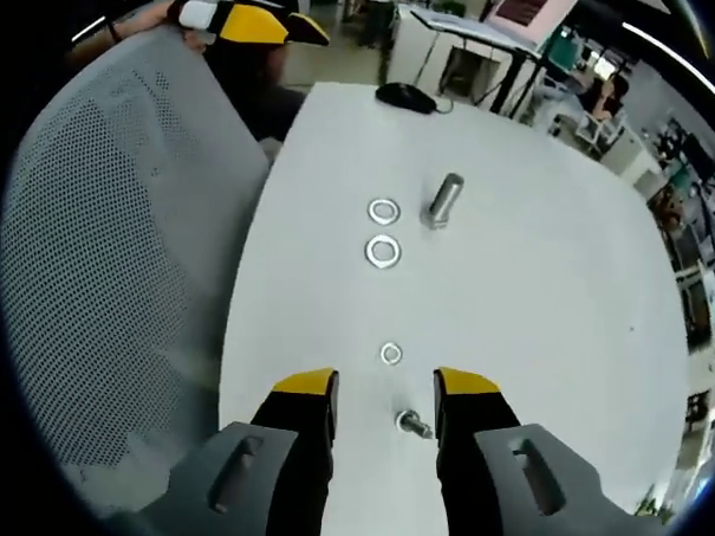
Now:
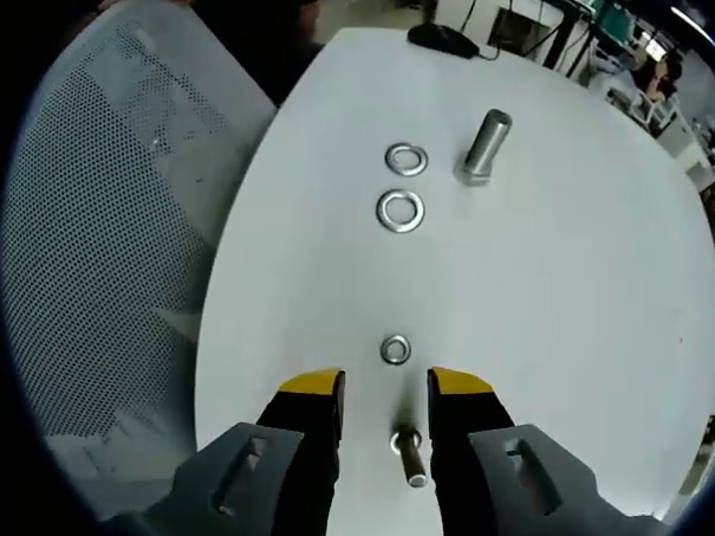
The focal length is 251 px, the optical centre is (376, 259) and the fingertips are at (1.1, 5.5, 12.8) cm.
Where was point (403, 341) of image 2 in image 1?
[396, 347]
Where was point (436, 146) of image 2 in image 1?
[406, 197]
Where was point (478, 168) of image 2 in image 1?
[439, 216]
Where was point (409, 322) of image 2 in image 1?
[397, 334]
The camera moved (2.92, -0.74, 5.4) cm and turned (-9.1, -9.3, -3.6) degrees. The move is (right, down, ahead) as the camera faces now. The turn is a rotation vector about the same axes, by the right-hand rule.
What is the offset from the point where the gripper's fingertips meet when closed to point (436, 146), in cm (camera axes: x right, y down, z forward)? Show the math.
In image 1: (406, 197)
Lens distortion: too large to triangulate
Estimated depth ≈ 20.3 cm
Right of the camera ≈ 5.4 cm
Down from the camera ≈ -10.1 cm
From the fingertips = (right, down, depth) - fingertips = (5.4, -10.1, 20.3) - (1.1, 5.5, 12.8) = (4.3, -15.6, 7.5) cm
Is that point where the fingertips would close? no
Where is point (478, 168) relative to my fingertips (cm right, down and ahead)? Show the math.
In image 1: (439, 216)
Lens distortion: too large to triangulate
Estimated depth ≈ 17.5 cm
Right of the camera ≈ 8.0 cm
Down from the camera ≈ -7.1 cm
From the fingertips = (right, down, depth) - fingertips = (8.0, -7.1, 17.5) - (1.1, 5.5, 12.8) = (6.9, -12.6, 4.7) cm
Is that point where the fingertips would close? no
